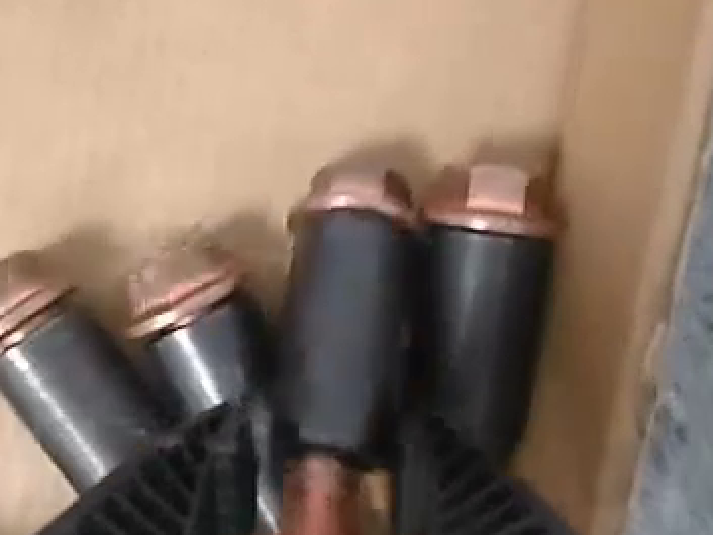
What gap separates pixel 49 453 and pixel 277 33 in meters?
0.074

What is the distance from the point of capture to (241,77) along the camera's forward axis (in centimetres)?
14.5

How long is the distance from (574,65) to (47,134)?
84 mm

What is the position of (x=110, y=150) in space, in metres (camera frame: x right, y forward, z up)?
(-0.039, 0.145, 0.019)

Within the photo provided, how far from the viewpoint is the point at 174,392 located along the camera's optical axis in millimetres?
140

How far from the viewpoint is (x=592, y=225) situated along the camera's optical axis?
12.9 centimetres

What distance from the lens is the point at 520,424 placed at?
0.137m

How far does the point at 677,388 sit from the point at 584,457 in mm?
39

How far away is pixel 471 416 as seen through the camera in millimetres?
132

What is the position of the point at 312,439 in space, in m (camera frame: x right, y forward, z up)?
(-0.006, 0.127, -0.024)

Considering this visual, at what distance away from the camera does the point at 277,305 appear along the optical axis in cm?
14.5

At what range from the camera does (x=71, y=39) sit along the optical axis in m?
0.144

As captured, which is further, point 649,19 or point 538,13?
point 538,13

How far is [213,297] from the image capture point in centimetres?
13.6

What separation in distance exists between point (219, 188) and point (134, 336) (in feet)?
0.089

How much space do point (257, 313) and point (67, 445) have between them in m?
0.034

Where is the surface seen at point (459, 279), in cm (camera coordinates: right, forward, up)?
(1.5, 13.3, -0.2)

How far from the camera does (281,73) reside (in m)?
0.145

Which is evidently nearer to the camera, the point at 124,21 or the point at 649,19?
the point at 649,19

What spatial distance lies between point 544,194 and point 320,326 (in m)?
0.041
